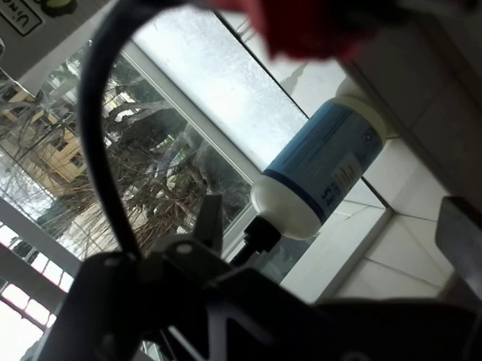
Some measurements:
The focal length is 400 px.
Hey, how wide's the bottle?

2.4in

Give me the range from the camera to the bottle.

12.3in

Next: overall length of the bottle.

5.0in

